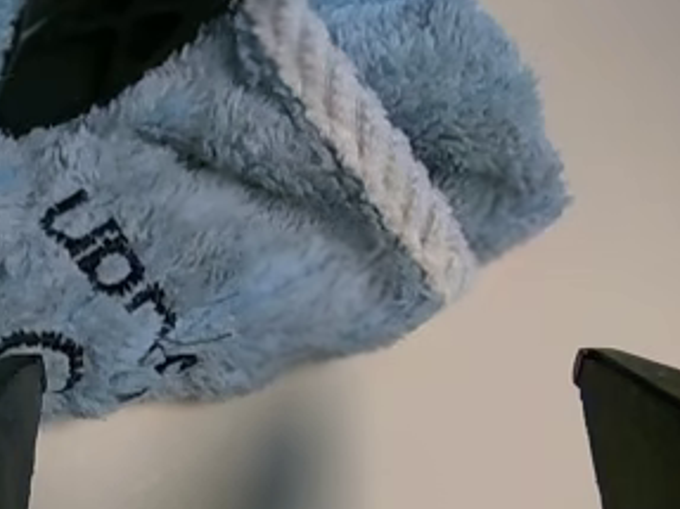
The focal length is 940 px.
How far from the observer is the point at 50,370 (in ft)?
0.467

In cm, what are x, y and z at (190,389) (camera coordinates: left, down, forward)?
(2.5, 2.3, 15.6)

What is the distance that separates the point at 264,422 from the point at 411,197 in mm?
47

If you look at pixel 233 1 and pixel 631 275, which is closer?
pixel 233 1

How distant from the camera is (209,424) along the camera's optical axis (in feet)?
0.526

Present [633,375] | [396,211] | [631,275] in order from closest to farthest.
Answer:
[633,375], [396,211], [631,275]

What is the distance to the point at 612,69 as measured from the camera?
0.792ft

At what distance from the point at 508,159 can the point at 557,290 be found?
4.5 centimetres

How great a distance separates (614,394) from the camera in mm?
115

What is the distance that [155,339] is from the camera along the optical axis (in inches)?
5.91

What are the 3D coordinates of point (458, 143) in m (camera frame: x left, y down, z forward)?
(-0.021, -0.020, 0.174)

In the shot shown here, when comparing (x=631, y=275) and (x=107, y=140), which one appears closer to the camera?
(x=107, y=140)

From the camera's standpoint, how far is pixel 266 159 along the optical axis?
15.2 centimetres

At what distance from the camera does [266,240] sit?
15.5 cm

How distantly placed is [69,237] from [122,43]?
0.102 feet

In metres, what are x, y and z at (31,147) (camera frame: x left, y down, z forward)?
(0.049, -0.017, 0.146)

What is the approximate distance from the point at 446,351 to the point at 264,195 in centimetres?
5.6

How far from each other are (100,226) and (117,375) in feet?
0.079

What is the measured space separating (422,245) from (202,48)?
49mm

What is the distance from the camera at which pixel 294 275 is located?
15.9 centimetres

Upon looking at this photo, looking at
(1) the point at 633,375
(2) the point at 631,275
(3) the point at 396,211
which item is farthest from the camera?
(2) the point at 631,275

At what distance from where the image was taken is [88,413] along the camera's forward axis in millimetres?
147

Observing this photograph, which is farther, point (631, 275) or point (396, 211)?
point (631, 275)
